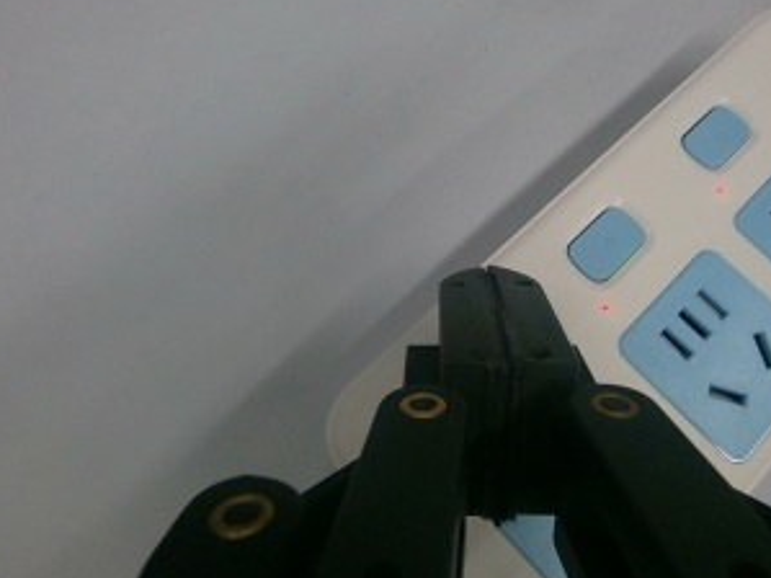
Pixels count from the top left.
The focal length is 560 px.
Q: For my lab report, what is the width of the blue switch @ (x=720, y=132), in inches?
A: Approximately 0.5 inches
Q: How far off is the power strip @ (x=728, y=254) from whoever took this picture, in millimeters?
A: Approximately 126 millimeters
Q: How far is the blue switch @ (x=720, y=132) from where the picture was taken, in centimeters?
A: Approximately 13.6 centimeters
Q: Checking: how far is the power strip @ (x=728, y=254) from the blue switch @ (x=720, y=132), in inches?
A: Approximately 1.3 inches
